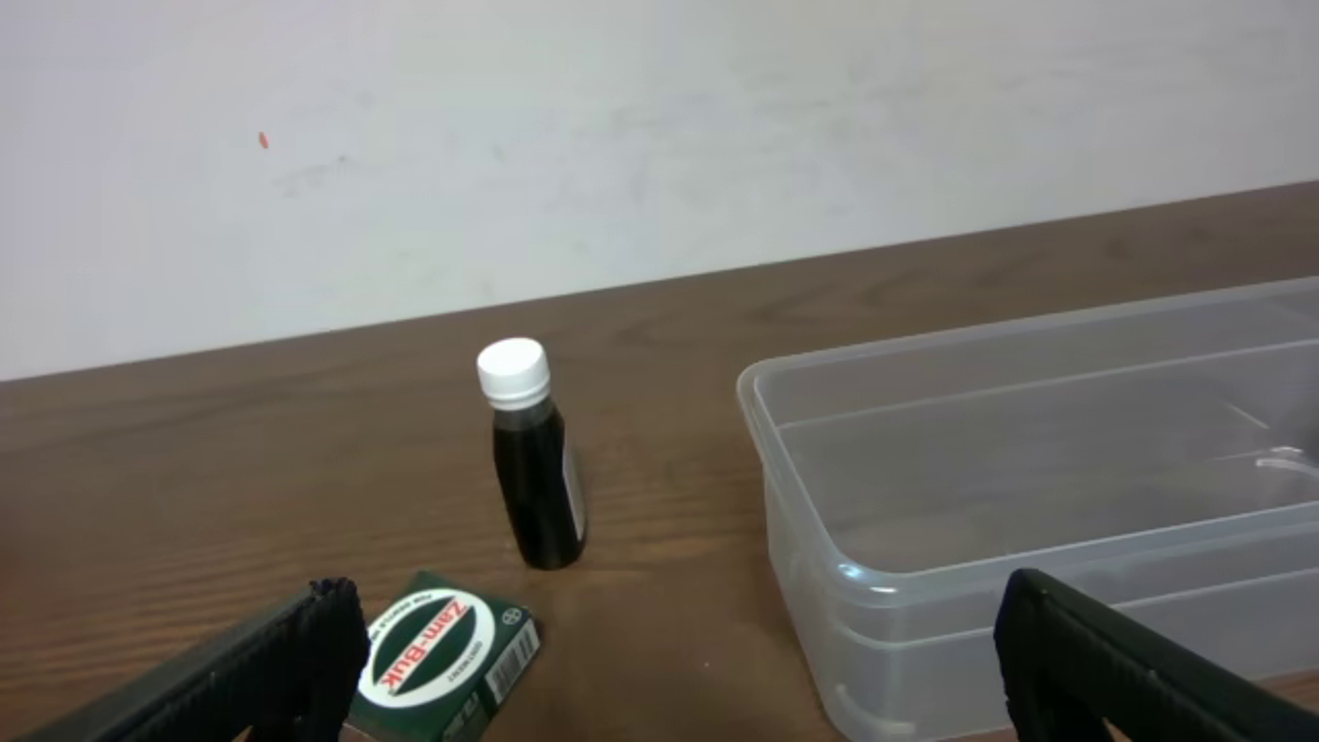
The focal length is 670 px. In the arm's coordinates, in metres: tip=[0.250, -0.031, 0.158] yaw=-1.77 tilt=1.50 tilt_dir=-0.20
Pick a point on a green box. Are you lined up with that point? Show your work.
Green box: at (440, 648)
Spot straight below the gripper: below the picture
Gap right in the picture ≈ -0.103 m
Gap up in the picture ≈ 0.117 m
Picture right, in the arm's axes = (cos(yaw), sin(yaw)) = (cos(-1.77), sin(-1.77)) = (-0.198, -0.980)
Picture up, in the arm's axes = (-sin(yaw), cos(yaw)) = (0.980, -0.198)
Move = gap right · picture right + gap up · picture up = -0.103 · (-0.198, -0.980) + 0.117 · (0.980, -0.198) = (0.135, 0.078) m
Target = tip + move = (0.250, -0.031) + (0.135, 0.078) = (0.385, 0.047) m
Distance to move = √(0.135² + 0.078²) = 0.156 m
Lined up (within 0.02 m)? 0.156 ≥ 0.02, so no
